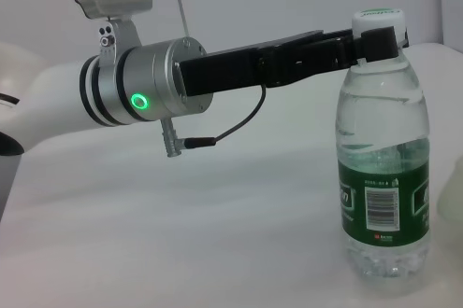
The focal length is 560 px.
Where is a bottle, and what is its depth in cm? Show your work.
Position in the image: (383, 127)
Edge pixels: (382, 8), (382, 281)
Size in the image = 281 - 8 = 273 px
True size ≈ 18.6 cm
Depth = focal length · true size / size in the image = 560 · 18.6 / 273 = 38.2 cm
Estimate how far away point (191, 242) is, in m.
0.479
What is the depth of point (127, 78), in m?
0.400
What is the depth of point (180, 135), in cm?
68.0
